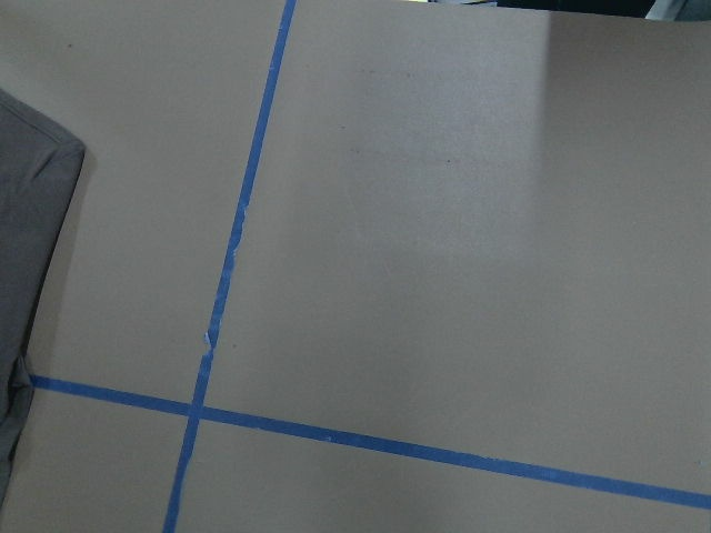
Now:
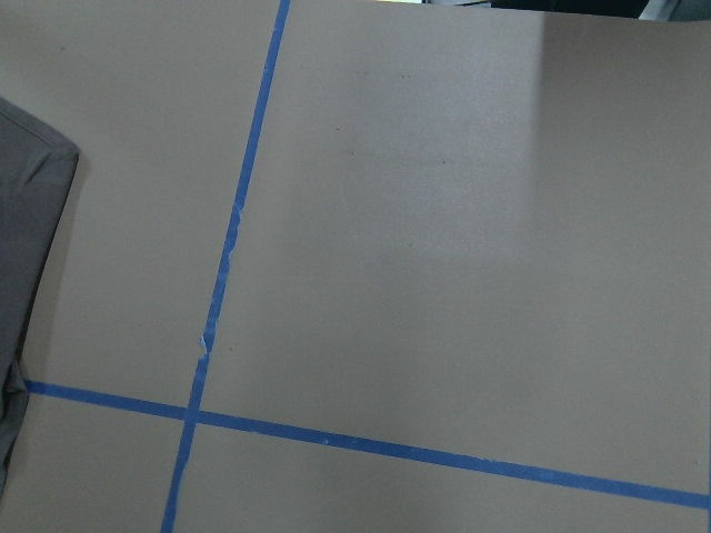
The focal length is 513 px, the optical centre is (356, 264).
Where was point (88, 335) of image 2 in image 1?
[93, 331]
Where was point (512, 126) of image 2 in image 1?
[518, 125]
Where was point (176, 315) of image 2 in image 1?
[180, 312]
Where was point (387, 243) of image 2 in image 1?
[391, 241]
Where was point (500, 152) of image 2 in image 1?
[505, 151]
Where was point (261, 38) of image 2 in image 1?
[267, 36]
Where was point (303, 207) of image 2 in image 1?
[308, 204]
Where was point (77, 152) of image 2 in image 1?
[83, 149]
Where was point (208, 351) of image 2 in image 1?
[212, 348]
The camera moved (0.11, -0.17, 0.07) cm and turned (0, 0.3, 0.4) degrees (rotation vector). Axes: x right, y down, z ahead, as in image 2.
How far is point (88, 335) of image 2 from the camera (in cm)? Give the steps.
Same point in image 1: (93, 331)
Lens distortion: small
Corrected for the turn = (93, 331) rotated by (0, -0.3, -0.4) degrees = (90, 333)
Shift in x = 90 - 88 = 2 px, too small to triangulate
Depth by eye: about 44.3 cm
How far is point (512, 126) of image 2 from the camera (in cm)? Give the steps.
Same point in image 1: (518, 125)
Lens distortion: small
Corrected for the turn = (518, 125) rotated by (0, -0.3, -0.4) degrees = (514, 124)
Shift in x = 514 - 512 = 2 px, too small to triangulate
Depth by eye: about 45.2 cm
